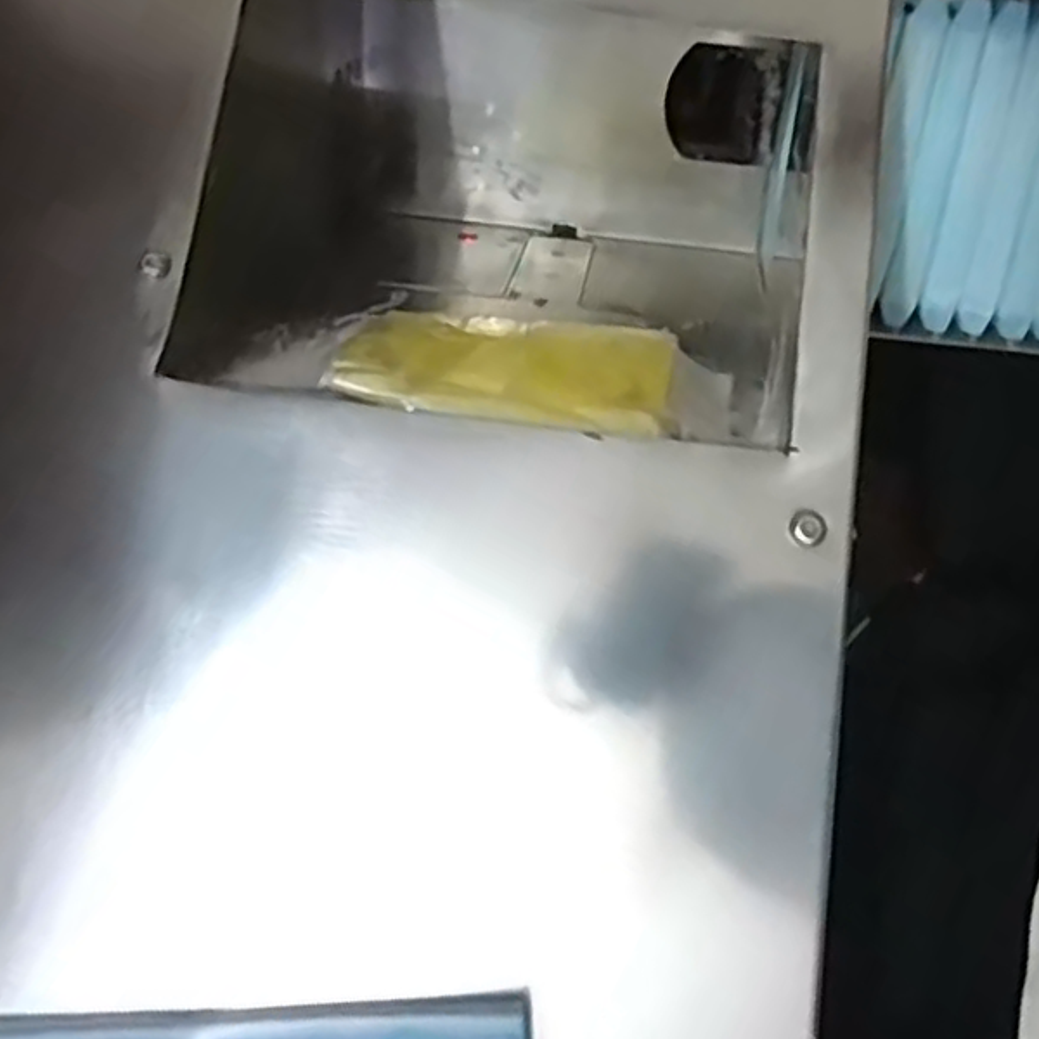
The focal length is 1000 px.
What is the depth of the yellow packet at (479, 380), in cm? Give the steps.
Endpoints: (335, 353), (675, 384)
Physical size ≈ 10.5 cm
Size in the image = √((675 - 335)² + (384 - 353)²) = 341 px
Depth = focal length · physical size / size in the image = 1000 · 10.5 / 341 = 30.8 cm
